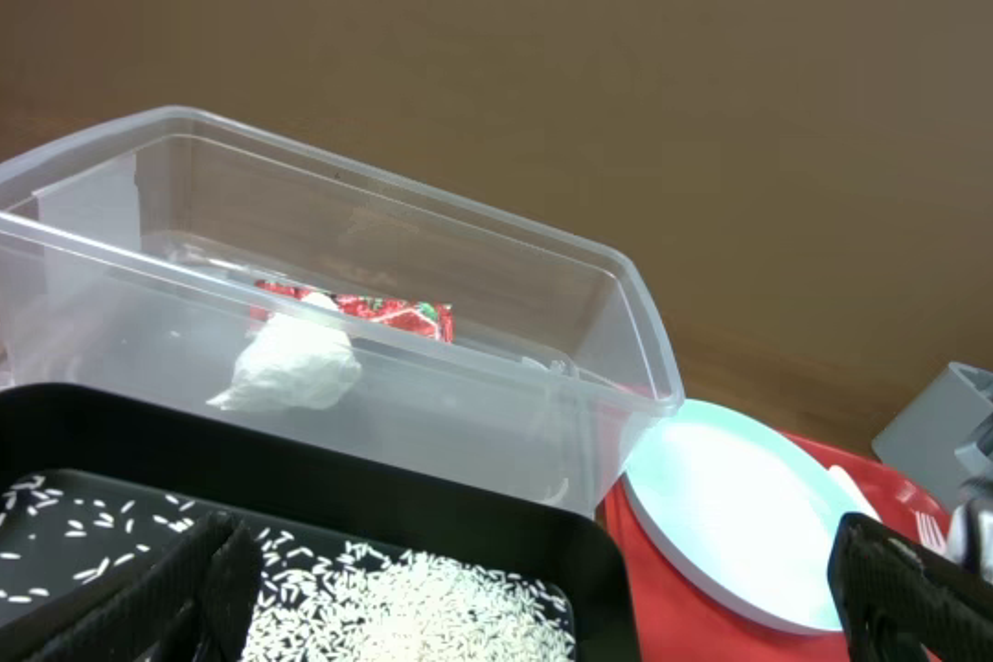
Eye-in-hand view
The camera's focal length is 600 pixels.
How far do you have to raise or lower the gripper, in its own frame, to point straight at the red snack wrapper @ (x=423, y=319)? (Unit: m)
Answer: 0.103 metres down
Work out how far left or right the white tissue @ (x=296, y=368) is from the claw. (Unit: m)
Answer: 0.107 metres to the left
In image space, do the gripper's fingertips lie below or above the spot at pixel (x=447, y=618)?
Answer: above
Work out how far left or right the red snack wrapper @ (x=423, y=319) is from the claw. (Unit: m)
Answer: 0.086 metres to the left
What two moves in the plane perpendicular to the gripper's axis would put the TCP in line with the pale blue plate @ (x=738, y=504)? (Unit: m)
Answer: 0.128 metres to the right, 0.204 metres down
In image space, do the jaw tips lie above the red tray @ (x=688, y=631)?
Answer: yes
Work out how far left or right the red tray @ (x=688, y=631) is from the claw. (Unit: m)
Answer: 0.073 metres to the right
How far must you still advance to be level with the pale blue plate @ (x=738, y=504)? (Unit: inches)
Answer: 9.2 inches
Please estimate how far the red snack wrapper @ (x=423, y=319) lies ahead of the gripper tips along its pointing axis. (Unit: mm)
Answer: 309 millimetres
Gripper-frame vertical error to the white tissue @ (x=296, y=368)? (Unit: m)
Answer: 0.055 metres down
